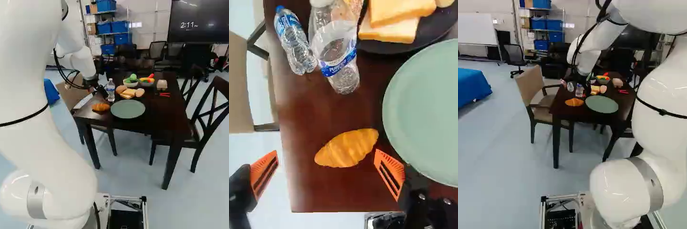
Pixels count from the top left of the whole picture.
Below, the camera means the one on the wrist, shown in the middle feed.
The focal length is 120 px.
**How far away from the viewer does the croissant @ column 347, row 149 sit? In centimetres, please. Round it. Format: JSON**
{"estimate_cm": 23}

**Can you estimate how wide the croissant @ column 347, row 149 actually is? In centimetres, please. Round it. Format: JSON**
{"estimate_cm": 7}

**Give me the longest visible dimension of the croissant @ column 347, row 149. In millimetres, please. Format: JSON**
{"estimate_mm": 130}

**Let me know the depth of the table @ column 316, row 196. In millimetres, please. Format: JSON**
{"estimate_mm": 284}

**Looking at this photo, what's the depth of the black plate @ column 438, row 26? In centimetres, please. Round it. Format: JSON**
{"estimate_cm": 22}

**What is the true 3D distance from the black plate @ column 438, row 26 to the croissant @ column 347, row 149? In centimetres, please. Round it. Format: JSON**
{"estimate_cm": 29}

